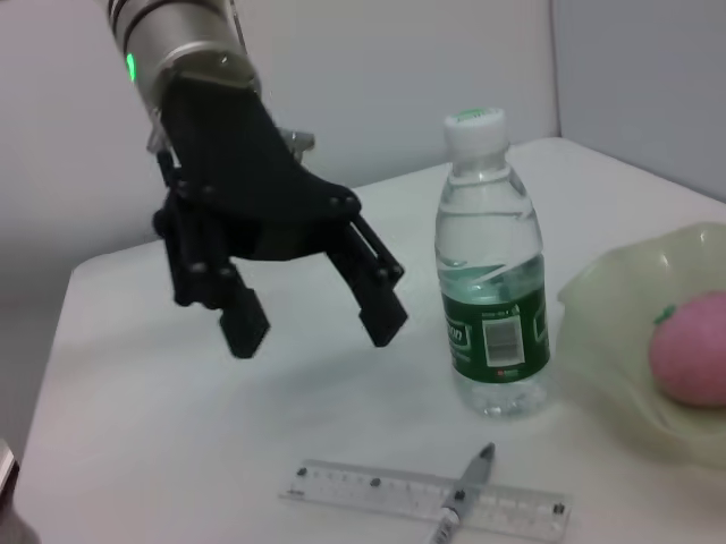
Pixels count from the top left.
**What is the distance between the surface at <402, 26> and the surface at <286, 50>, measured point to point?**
13.3 cm

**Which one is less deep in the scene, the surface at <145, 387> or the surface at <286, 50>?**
The surface at <145, 387>

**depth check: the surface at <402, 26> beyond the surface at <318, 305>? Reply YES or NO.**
YES

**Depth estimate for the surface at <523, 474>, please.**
37.3 cm

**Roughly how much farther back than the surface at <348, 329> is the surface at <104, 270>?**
19.5 cm

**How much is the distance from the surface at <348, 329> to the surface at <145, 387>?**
15.8 cm

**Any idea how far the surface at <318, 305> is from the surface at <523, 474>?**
25.7 cm

